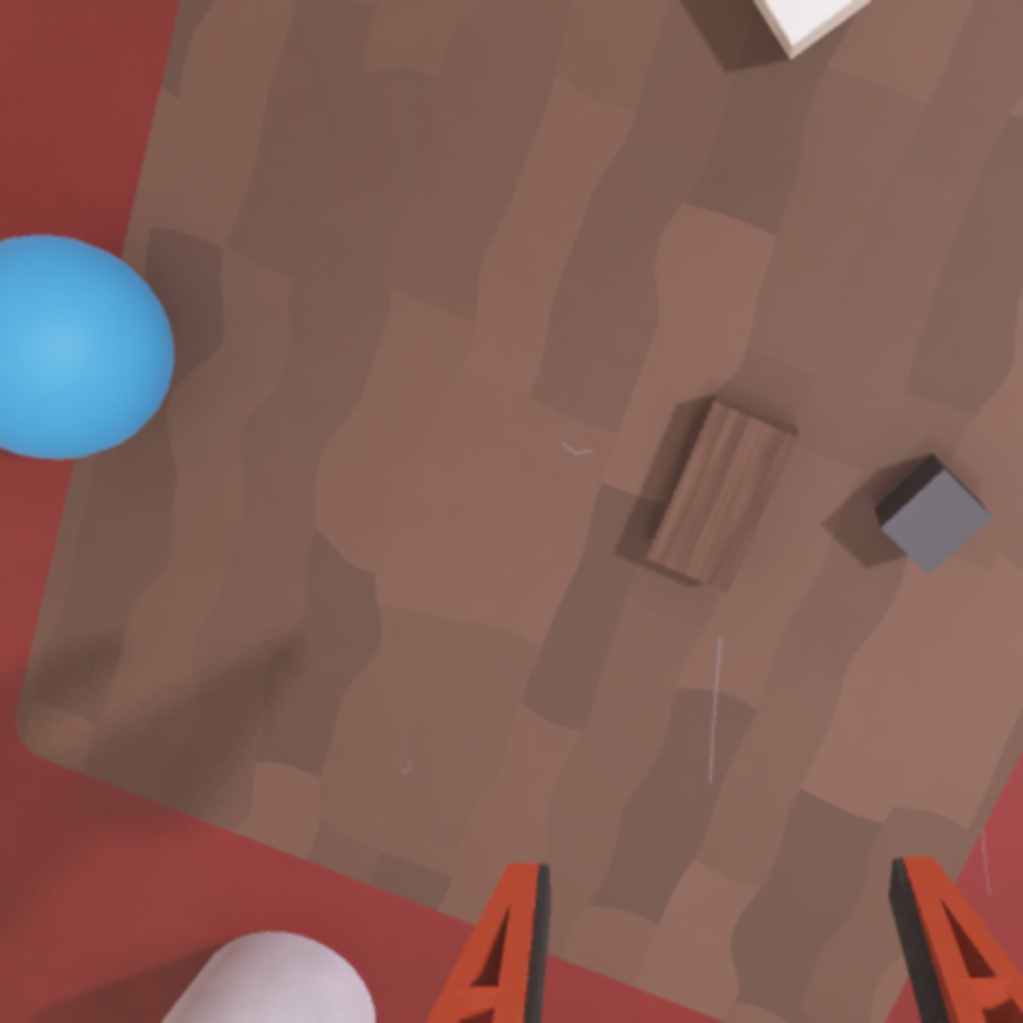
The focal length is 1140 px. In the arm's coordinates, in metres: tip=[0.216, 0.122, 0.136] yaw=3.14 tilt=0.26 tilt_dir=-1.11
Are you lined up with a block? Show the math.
Block: pixel (723, 493)
Going straight down, the gripper lands at: (752, 499)
Offset right in the picture ≈ -0.009 m
Offset up in the picture ≈ 0.001 m
Picture right, in the arm's axes = (cos(yaw), sin(yaw)) = (cos(3.14), sin(3.14)) = (-1.000, 0.002)
Picture up, in the arm's axes = (-sin(yaw), cos(yaw)) = (-0.002, -1.000)
Move = offset right * picture right + offset up * picture up = -0.009 * (-1.000, 0.002) + 0.001 * (-0.002, -1.000) = (0.009, -0.001) m
Goal = tip + move = (0.216, 0.122) + (0.009, -0.001) = (0.225, 0.121) m
Distance to move = sqrt(0.009^2 + (-0.001)^2) = 0.009 m
Lined up (within 0.02 m)? 0.009 < 0.02, so yes
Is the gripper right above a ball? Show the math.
Ball: pixel (47, 346)
Going straight down, the gripper lands at: (752, 499)
Offset right in the picture ≈ -0.201 m
Offset up in the picture ≈ 0.053 m
Picture right, in the arm's axes = (cos(yaw), sin(yaw)) = (cos(3.14), sin(3.14)) = (-1.000, 0.002)
Picture up, in the arm's axes = (-sin(yaw), cos(yaw)) = (-0.002, -1.000)
Move = offset right * picture right + offset up * picture up = -0.201 * (-1.000, 0.002) + 0.053 * (-0.002, -1.000) = (0.201, -0.053) m
Goal = tip + move = (0.216, 0.122) + (0.201, -0.053) = (0.417, 0.069) m
Distance to move = sqrt(0.201^2 + (-0.053)^2) = 0.208 m
Lined up (within 0.02 m)? 0.208 >= 0.02, so no
